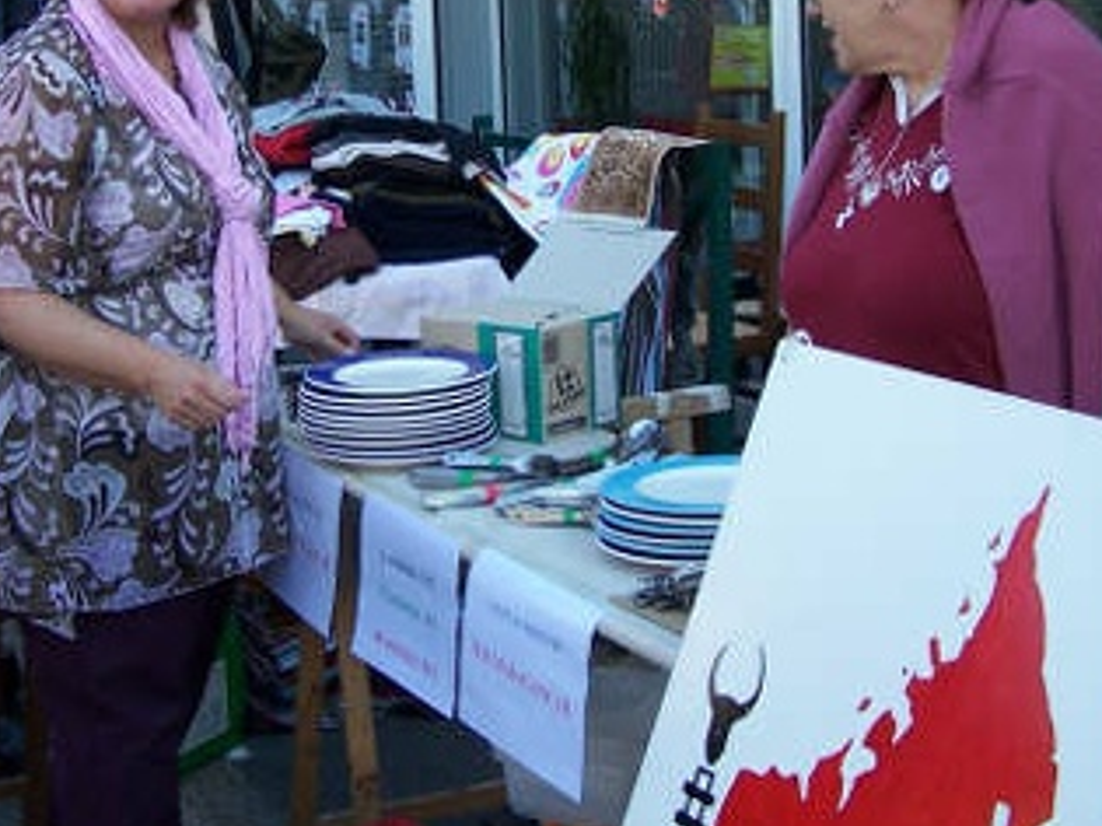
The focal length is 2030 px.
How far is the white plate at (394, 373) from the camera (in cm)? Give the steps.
Edges: (306, 381), (482, 369)
True size ≈ 29.4 cm
Size in pixels = sqrt((482 - 306)^2 + (381 - 369)^2) = 176 px
Distance from the camera = focal length * true size / size in pixels = 2030 * 29.4 / 176 = 339.1 cm
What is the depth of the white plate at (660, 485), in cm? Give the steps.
Edges: (602, 485), (734, 485)
True size ≈ 17.6 cm
Size in pixels = 734 - 602 = 132 px
Distance from the camera = focal length * true size / size in pixels = 2030 * 17.6 / 132 = 270.7 cm
